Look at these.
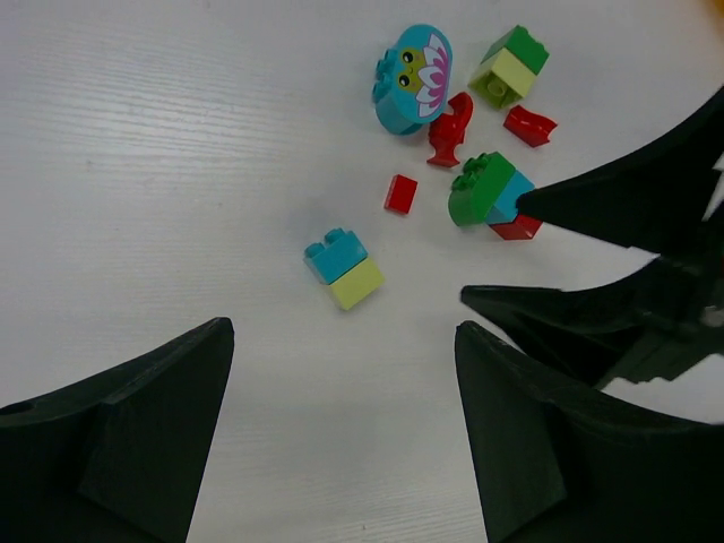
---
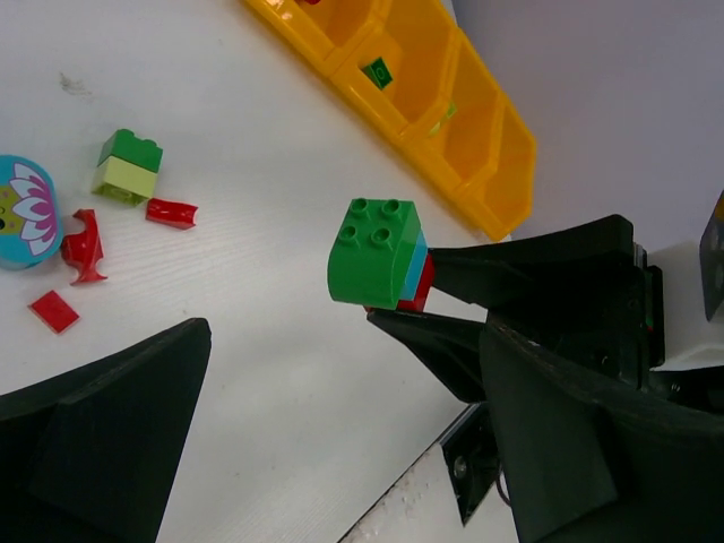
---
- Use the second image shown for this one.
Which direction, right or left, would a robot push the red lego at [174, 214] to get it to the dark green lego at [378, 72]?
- Right.
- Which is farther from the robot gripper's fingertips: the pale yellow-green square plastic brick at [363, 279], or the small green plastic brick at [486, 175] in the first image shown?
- The small green plastic brick.
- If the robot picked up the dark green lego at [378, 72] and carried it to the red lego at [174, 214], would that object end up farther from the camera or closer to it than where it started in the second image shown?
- Closer.
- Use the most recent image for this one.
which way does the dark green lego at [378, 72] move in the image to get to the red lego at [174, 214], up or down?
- Down.
